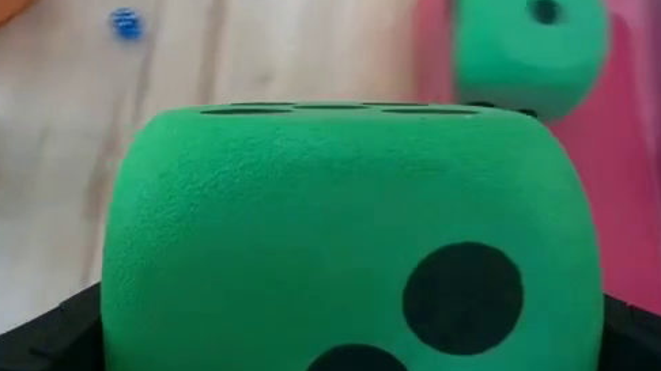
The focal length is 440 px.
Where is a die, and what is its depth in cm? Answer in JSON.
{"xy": [348, 268], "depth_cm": 6.3}
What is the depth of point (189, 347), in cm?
6.4
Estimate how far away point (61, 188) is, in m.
0.265
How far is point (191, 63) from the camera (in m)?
0.291
